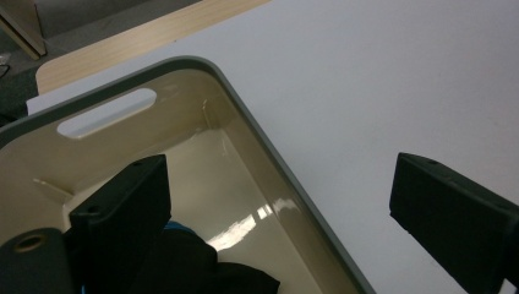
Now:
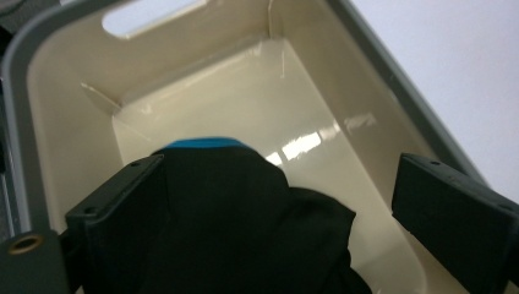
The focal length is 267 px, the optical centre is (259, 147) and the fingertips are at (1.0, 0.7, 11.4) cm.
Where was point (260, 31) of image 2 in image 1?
[199, 124]
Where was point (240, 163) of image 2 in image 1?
[170, 244]
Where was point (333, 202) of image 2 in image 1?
[257, 274]
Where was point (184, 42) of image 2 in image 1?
[132, 136]
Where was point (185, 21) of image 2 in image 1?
[132, 121]
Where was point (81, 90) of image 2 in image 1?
[33, 184]
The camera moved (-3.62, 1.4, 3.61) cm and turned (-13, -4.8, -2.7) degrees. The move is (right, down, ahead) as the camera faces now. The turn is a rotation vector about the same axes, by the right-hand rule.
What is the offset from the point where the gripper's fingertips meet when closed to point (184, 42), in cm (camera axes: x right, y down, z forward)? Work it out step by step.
Match in image 1: (132, 136)
Lens distortion: small
Without the rotation = (132, 136) rotated by (13, 4.8, 2.7) degrees = (156, 70)
Parallax in x = 156 - 184 = -28 px
Pixels from centre = 156 - 259 = -103 px
Depth = (focal length * move right - pixels from centre * move ahead) / parallax = (267 * (-3.62) - (-103) * 3.61) / (-28) = (-966.54 - (-371.83)) / (-28) = -594.71 / (-28) = 21.2 cm
Right of the camera = (x - centre x) * depth / focal length = (184 - 259) * 21.2 / 267 = -6.0 cm
Down from the camera = (y - centre y) * depth / focal length = (42 - 147) * 21.2 / 267 = -8.3 cm
From the fingertips = (right, down, depth) - fingertips = (-6.0, -8.3, 21.2) - (1.0, 0.7, 11.4) = (-7.0, -9.0, 9.8) cm
Would closing now pinch that exact spot? no
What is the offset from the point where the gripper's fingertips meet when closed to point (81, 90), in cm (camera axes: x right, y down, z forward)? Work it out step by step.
Match in image 1: (33, 184)
Lens distortion: small, but there's too little parallax to triangulate reliably
Depth: about 19.8 cm
Right of the camera: about -13.4 cm
Down from the camera: about -4.3 cm
From the fingertips = (right, down, depth) - fingertips = (-13.4, -4.3, 19.8) - (1.0, 0.7, 11.4) = (-14.4, -5.0, 8.4) cm
Would closing now pinch that exact spot? no
